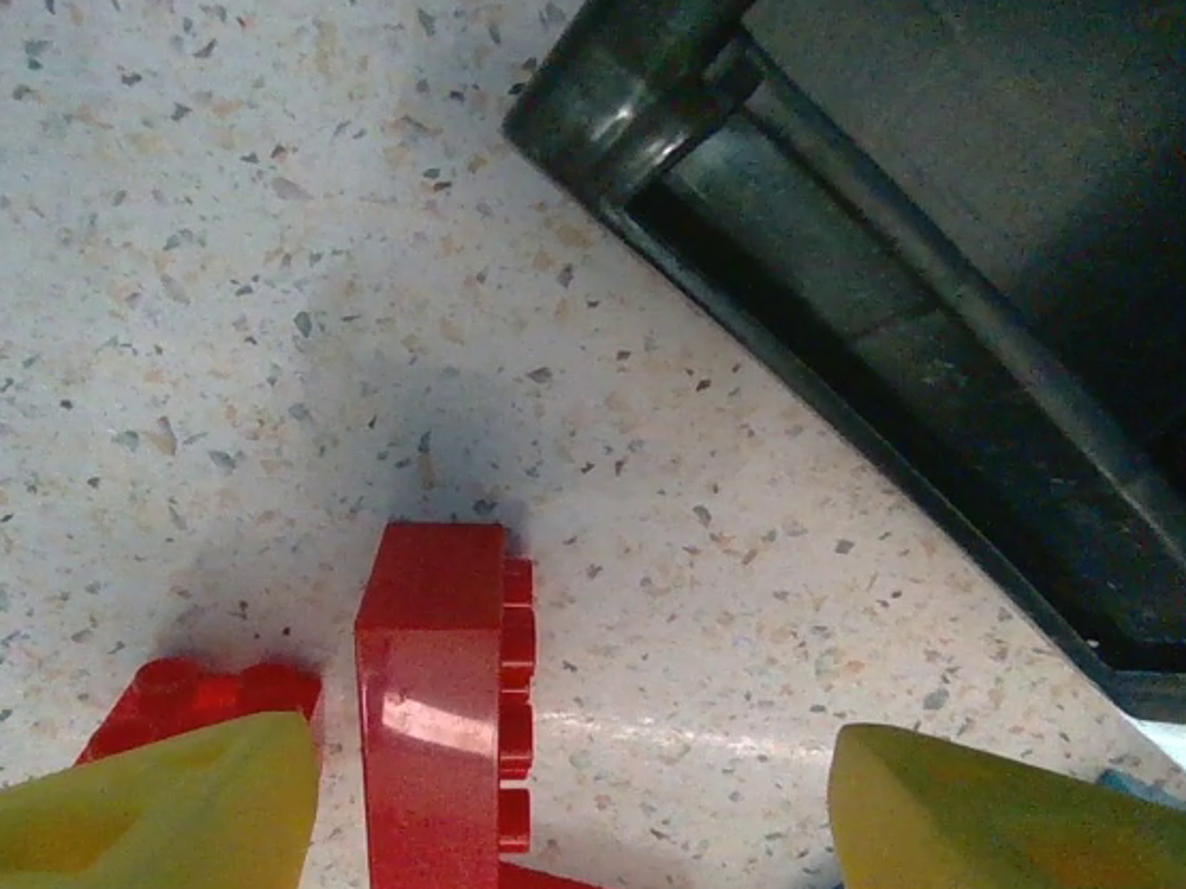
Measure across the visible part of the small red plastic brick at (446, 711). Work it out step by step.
Real size ~ 2.5 cm
Opposite edges: (362, 711), (531, 711)
Size in pixels = 531 - 362 = 169 px
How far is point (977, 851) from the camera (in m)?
0.063
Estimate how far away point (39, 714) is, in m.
0.145
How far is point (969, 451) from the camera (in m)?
0.098
